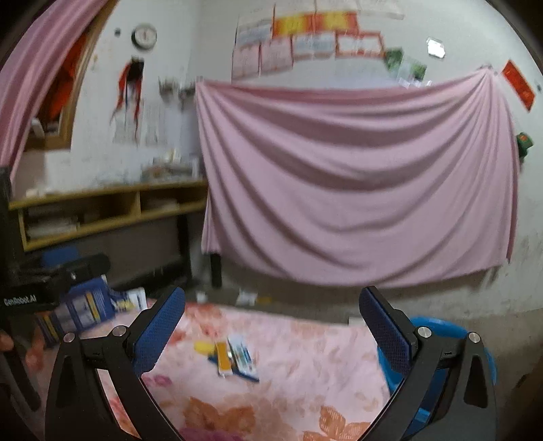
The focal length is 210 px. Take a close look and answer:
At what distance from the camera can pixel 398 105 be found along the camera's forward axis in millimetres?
711

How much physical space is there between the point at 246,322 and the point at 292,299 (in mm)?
924

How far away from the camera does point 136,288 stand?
1.021 metres

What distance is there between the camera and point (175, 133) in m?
1.247

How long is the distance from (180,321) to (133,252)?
1.010 metres

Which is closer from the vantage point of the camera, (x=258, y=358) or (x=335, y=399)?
(x=335, y=399)

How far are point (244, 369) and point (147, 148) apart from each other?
1279 mm

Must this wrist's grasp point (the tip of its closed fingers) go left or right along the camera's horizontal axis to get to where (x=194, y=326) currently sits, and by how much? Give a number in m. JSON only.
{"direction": "left", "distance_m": 0.121}

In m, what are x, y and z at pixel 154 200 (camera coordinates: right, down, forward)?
(-0.569, -0.124, 0.926)

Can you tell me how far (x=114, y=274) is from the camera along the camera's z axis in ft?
3.050

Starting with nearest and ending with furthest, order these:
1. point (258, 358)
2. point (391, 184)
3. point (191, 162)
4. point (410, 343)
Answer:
point (410, 343)
point (258, 358)
point (391, 184)
point (191, 162)

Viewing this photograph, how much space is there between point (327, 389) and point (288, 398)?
4.6cm

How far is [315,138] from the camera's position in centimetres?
91.4

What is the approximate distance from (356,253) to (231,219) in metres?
0.646

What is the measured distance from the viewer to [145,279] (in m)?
1.086

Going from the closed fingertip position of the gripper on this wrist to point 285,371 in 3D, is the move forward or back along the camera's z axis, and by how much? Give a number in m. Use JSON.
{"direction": "forward", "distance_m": 0.093}

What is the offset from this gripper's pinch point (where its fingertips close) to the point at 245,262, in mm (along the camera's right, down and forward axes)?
(-127, 157, 969)

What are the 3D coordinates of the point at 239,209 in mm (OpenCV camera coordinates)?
(-148, -83, 1046)

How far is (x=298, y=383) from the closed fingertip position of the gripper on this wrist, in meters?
0.173

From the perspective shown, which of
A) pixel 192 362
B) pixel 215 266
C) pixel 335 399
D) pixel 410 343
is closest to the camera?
pixel 410 343

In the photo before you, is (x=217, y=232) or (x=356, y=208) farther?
(x=217, y=232)

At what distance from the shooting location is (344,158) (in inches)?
34.49

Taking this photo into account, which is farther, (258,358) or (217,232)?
(217,232)

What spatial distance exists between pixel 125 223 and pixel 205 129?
26.75 inches

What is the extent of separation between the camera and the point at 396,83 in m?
0.720

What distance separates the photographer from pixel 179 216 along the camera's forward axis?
1371 mm

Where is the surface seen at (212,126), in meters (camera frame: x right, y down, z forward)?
(-0.316, -0.559, 1.045)
